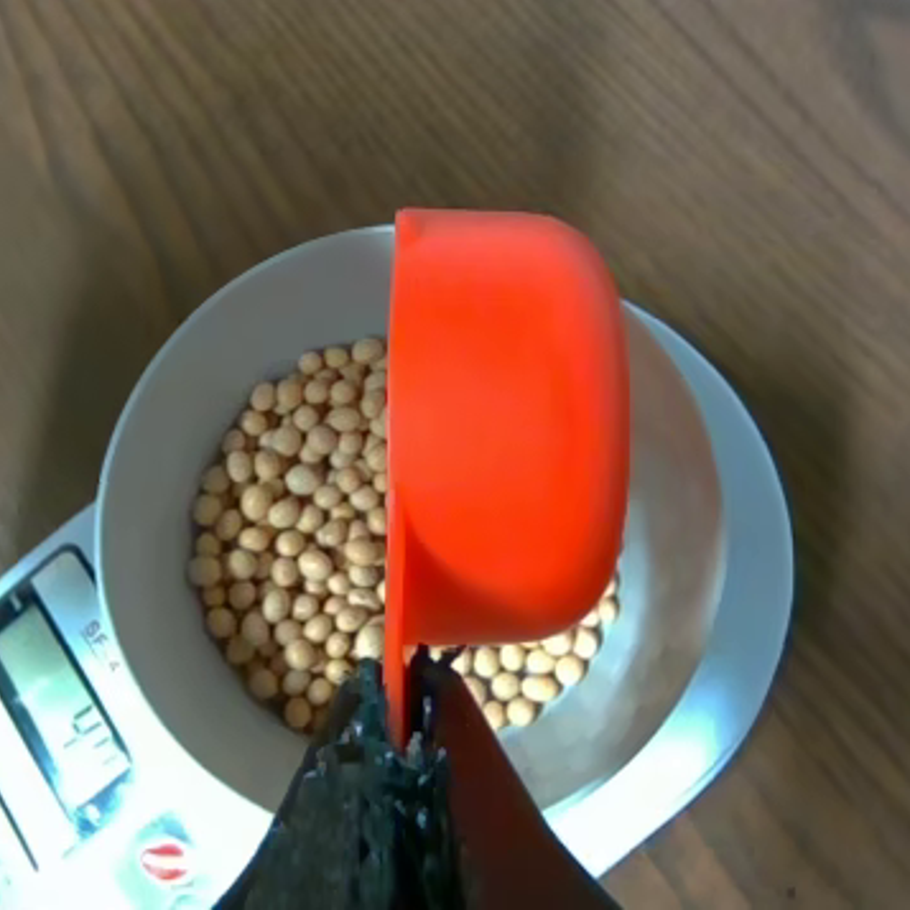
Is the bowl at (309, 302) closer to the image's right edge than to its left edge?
No
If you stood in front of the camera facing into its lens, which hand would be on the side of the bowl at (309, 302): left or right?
Right
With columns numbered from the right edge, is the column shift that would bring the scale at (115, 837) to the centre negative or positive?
Negative
